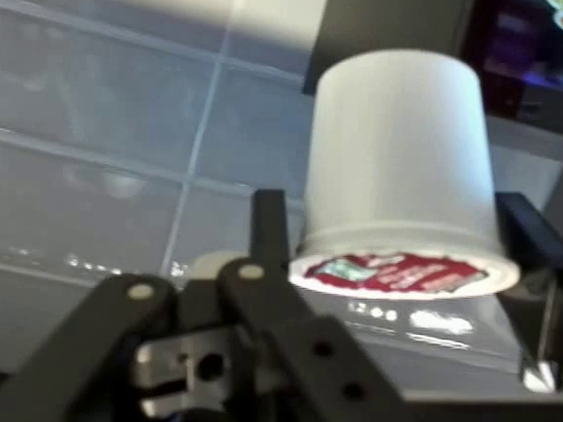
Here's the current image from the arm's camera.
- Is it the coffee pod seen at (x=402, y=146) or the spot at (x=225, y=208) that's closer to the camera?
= coffee pod seen at (x=402, y=146)
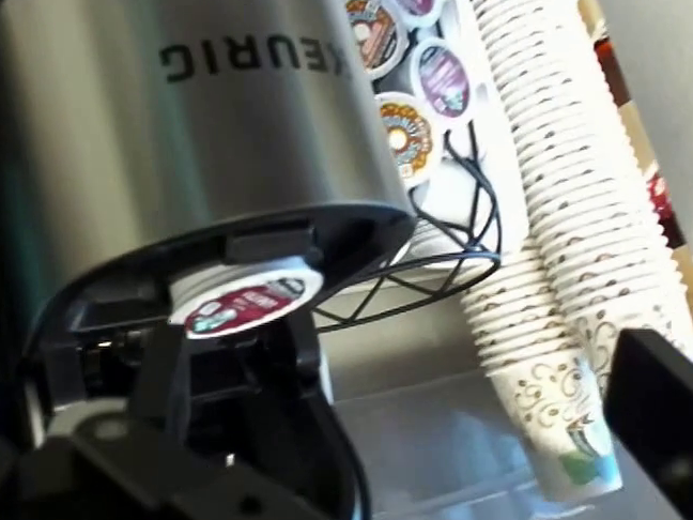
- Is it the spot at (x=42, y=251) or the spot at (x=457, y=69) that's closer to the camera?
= spot at (x=42, y=251)
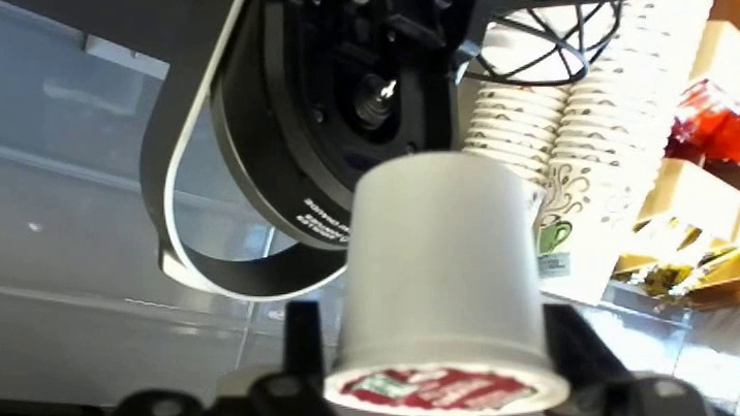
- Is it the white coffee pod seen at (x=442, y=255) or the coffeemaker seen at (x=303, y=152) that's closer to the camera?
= white coffee pod
